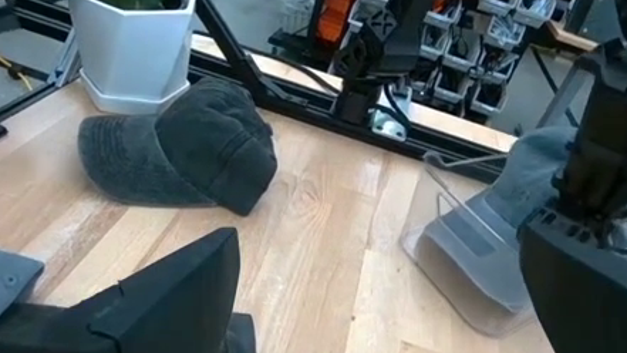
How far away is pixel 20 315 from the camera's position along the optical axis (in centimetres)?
35.0

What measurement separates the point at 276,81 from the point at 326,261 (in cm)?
36.6

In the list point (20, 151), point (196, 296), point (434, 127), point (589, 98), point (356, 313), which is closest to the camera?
point (196, 296)

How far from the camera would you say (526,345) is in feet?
1.428

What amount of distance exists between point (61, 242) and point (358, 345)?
276 millimetres

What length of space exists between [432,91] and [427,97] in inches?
1.97

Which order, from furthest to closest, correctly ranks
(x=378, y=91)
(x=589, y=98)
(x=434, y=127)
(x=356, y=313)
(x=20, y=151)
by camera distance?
(x=434, y=127) → (x=378, y=91) → (x=20, y=151) → (x=356, y=313) → (x=589, y=98)

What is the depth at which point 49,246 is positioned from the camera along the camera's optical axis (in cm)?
40.7

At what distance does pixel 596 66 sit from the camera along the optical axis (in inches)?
13.59

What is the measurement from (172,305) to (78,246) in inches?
15.35

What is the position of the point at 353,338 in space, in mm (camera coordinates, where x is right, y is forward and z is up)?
(35, 402, -140)

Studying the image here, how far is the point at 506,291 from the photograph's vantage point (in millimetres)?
417

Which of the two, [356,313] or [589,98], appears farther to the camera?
[356,313]

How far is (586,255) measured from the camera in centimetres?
8.4

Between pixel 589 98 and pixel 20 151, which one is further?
pixel 20 151

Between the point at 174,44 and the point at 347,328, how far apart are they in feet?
1.248

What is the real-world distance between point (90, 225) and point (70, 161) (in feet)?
0.333

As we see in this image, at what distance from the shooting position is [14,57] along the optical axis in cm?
225.7

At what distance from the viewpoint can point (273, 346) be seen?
1.247 ft

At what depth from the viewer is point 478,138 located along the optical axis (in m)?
0.769

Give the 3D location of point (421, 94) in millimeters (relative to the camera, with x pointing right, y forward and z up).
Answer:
(657, 2752, 495)

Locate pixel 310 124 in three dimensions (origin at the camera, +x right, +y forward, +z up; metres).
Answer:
(-0.003, 0.682, 0.077)

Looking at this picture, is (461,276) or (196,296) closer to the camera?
(196,296)
